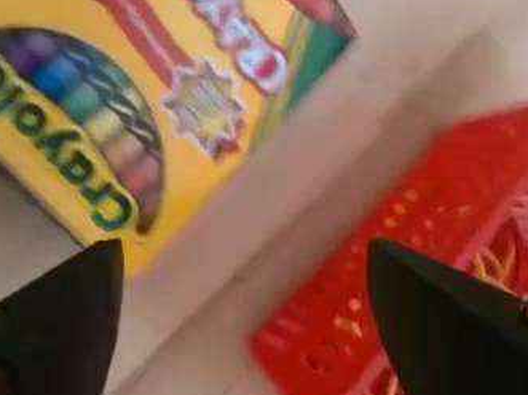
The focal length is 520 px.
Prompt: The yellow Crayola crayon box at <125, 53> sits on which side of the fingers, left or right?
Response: My answer: left.

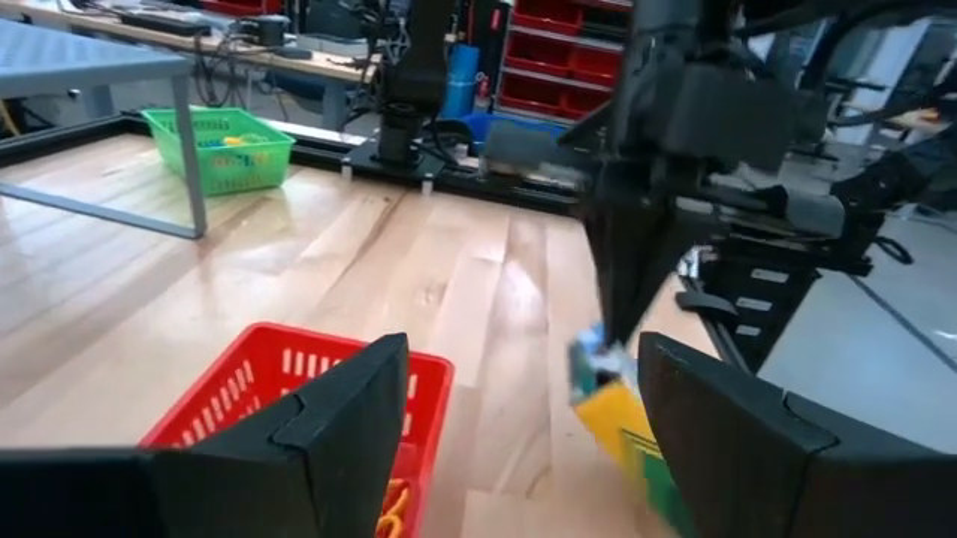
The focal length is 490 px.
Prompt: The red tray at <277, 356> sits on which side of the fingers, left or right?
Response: My answer: left.

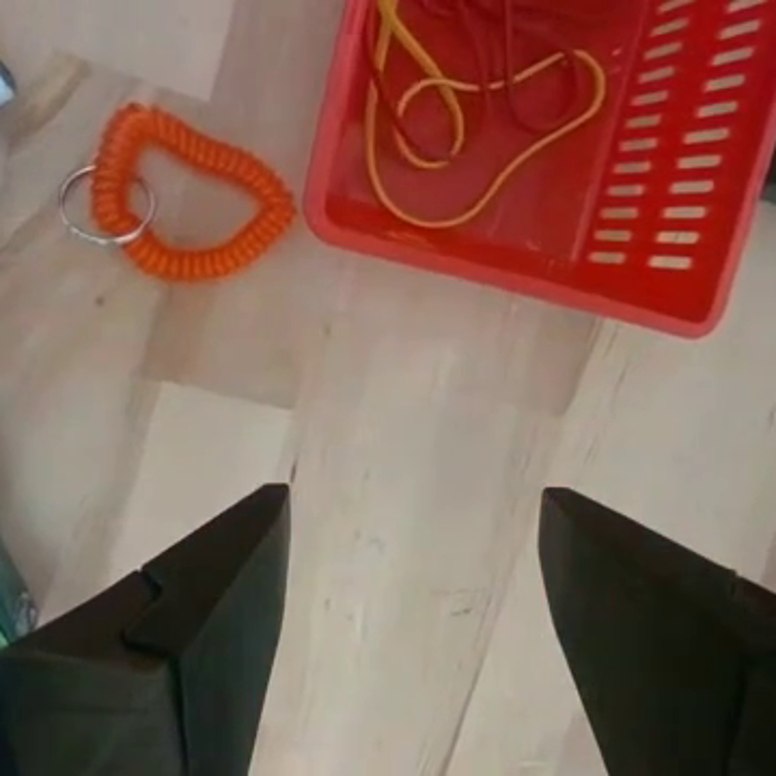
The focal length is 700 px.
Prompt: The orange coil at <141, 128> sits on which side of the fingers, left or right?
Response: My answer: left.

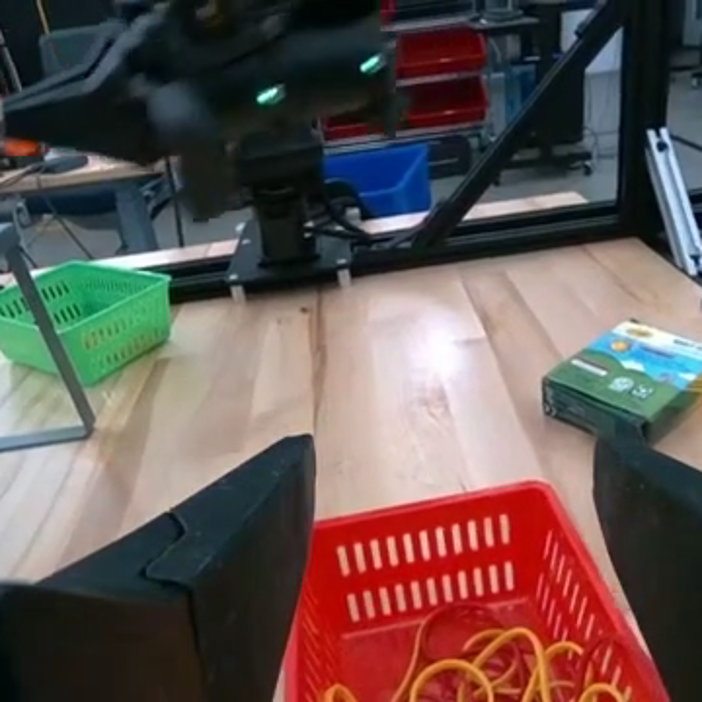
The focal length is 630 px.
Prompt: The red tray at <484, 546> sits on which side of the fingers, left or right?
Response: My answer: right.

